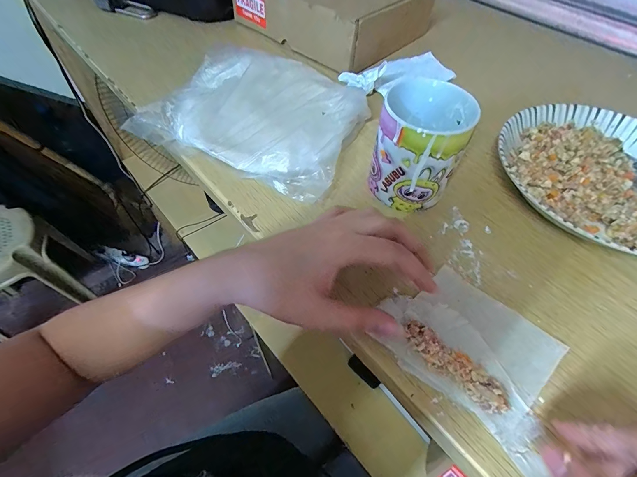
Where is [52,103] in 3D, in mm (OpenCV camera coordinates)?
(-891, -453, 1071)

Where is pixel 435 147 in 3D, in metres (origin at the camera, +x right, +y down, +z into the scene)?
(0.095, -0.073, 0.259)

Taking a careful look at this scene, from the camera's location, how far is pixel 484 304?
265 mm

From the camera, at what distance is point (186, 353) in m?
1.223

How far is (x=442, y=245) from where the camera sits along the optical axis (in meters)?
0.302

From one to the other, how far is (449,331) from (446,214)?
123 mm

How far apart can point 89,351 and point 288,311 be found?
20.0 centimetres

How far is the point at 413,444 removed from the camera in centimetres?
60.7

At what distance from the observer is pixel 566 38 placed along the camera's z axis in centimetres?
58.4

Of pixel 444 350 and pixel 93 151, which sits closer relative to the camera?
pixel 444 350

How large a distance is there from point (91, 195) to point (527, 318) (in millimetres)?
1557

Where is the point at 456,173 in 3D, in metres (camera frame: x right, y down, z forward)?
(0.154, -0.072, 0.358)

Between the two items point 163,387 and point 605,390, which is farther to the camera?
point 163,387

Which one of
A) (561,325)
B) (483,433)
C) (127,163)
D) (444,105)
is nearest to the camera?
(483,433)

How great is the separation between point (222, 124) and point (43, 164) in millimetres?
1233

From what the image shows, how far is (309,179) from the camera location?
325 mm

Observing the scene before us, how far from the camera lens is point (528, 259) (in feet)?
0.970

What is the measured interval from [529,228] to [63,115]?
4.820ft

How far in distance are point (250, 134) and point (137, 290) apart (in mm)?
196

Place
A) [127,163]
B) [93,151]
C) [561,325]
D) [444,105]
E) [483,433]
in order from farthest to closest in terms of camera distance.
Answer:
[93,151] > [127,163] > [444,105] > [561,325] > [483,433]

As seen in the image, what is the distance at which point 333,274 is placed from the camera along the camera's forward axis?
22.7 cm

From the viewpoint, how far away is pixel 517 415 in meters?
0.219

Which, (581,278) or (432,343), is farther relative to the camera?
(581,278)
